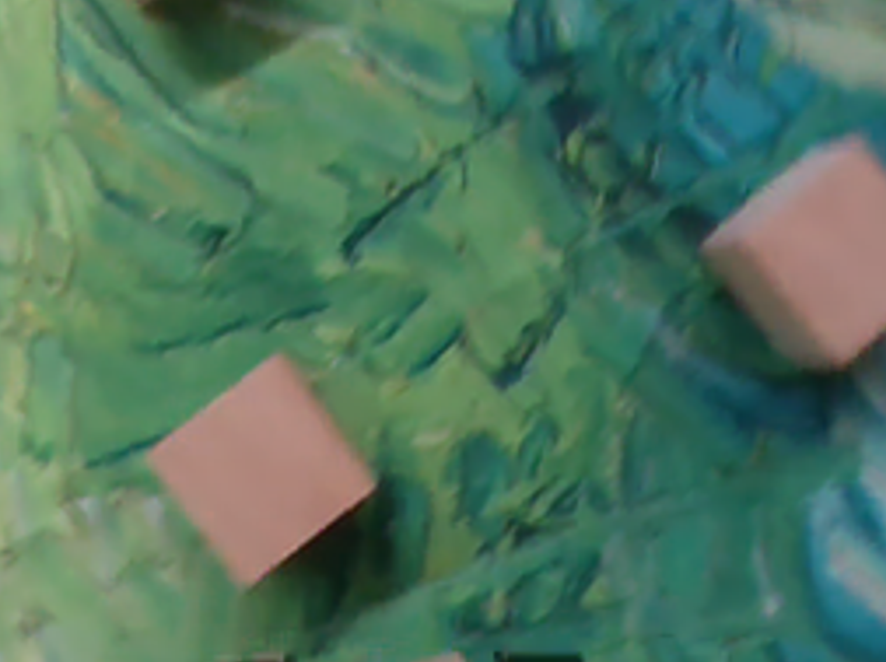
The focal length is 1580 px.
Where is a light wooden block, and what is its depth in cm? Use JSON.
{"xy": [264, 474], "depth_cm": 28.2}
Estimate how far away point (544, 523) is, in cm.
31.4
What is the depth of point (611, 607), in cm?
31.4
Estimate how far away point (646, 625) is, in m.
0.314
